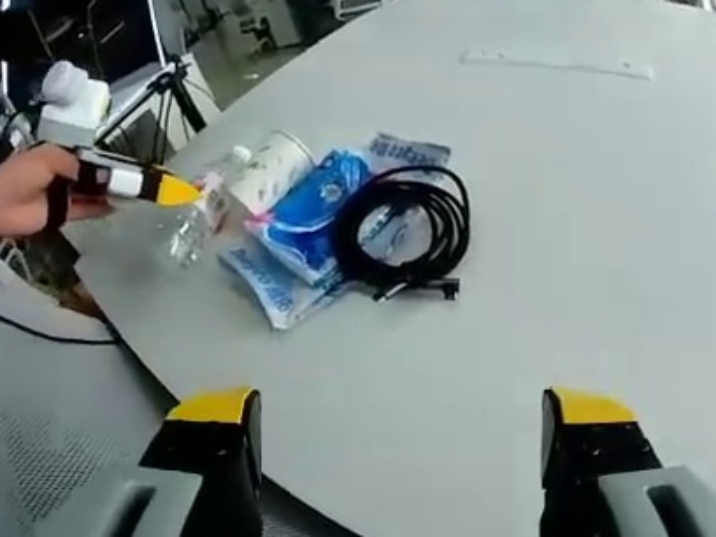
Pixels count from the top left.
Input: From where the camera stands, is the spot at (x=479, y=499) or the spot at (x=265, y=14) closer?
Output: The spot at (x=479, y=499) sits closer.
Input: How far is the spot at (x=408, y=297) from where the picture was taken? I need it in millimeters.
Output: Depth: 262 millimeters.
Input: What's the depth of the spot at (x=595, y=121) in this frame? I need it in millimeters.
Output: Maybe 312 millimeters.
